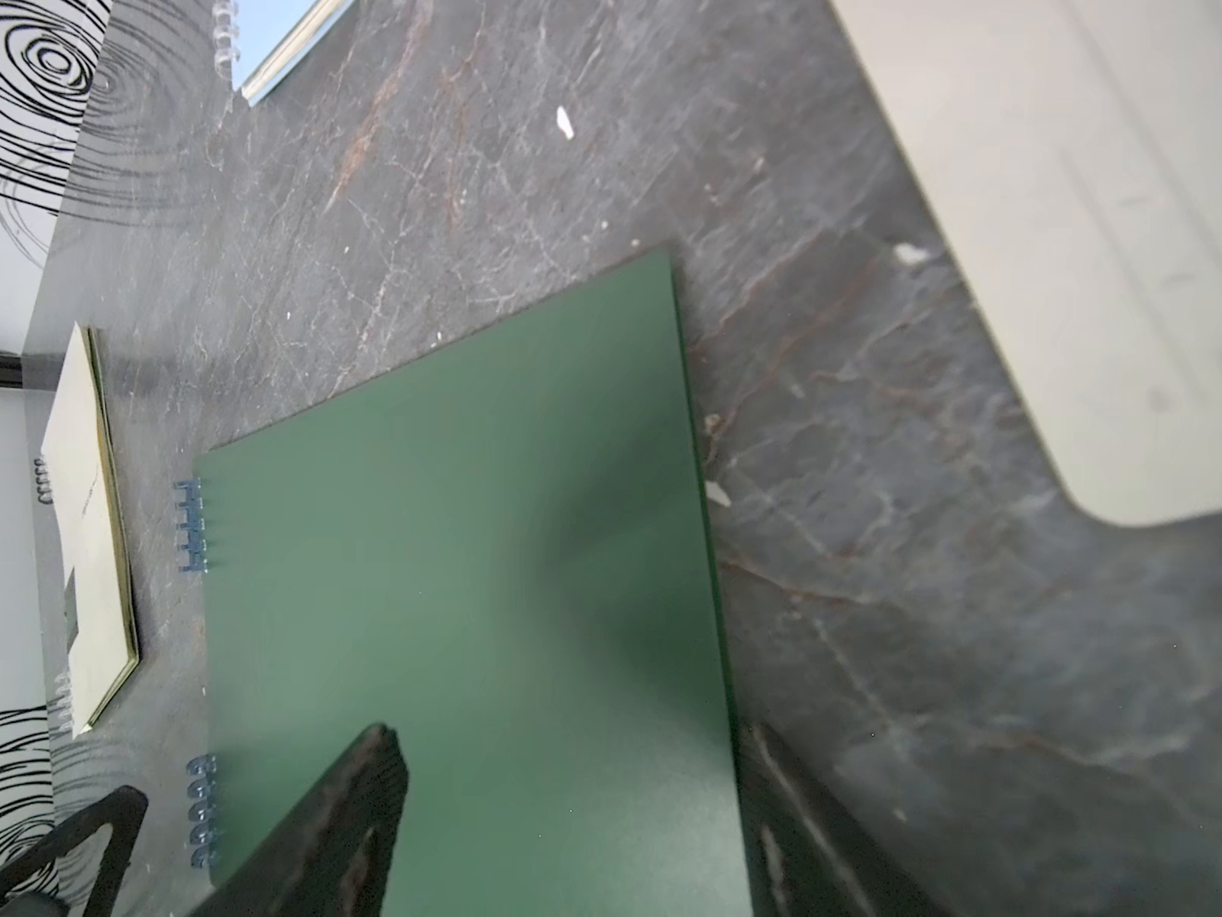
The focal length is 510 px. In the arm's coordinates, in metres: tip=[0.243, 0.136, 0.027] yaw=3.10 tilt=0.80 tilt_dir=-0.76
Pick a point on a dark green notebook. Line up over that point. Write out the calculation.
Dark green notebook: at (459, 581)
Going straight down, the gripper lands at: (626, 712)
Error right in the picture ≈ -0.053 m
Error up in the picture ≈ 0.019 m
Picture right, in the arm's axes = (cos(yaw), sin(yaw)) = (cos(3.10), sin(3.10)) = (-0.999, 0.042)
Picture up, in the arm's axes = (-sin(yaw), cos(yaw)) = (-0.042, -0.999)
Move = error right × picture right + error up × picture up = -0.053 × (-0.999, 0.042) + 0.019 × (-0.042, -0.999) = (0.052, -0.021) m
Goal = tip + move = (0.243, 0.136) + (0.052, -0.021) = (0.295, 0.115) m
Length of the move = √(0.052² + (-0.021)²) = 0.056 m
Lined up to begin with (within 0.02 m)? 0.056 ≥ 0.02, so no
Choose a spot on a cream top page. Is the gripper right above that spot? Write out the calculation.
Cream top page: at (1106, 131)
Going straight down, the gripper lands at: (626, 712)
Error right in the picture ≈ 0.073 m
Error up in the picture ≈ 0.090 m
Picture right, in the arm's axes = (cos(yaw), sin(yaw)) = (cos(3.10), sin(3.10)) = (-0.999, 0.042)
Picture up, in the arm's axes = (-sin(yaw), cos(yaw)) = (-0.042, -0.999)
Move = error right × picture right + error up × picture up = 0.073 × (-0.999, 0.042) + 0.090 × (-0.042, -0.999) = (-0.077, -0.087) m
Goal = tip + move = (0.243, 0.136) + (-0.077, -0.087) = (0.166, 0.049) m
Length of the move = √((-0.077)² + (-0.087)²) = 0.116 m
Lined up (within 0.02 m)? 0.116 ≥ 0.02, so no
